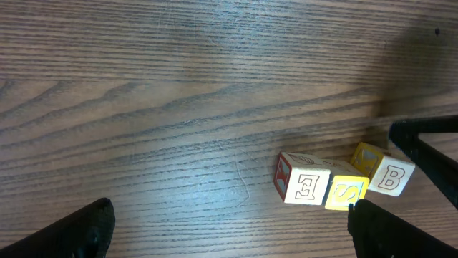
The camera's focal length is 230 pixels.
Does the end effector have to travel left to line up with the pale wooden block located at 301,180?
no
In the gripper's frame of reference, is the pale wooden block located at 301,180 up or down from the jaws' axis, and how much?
35 mm down
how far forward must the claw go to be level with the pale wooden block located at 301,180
65 mm
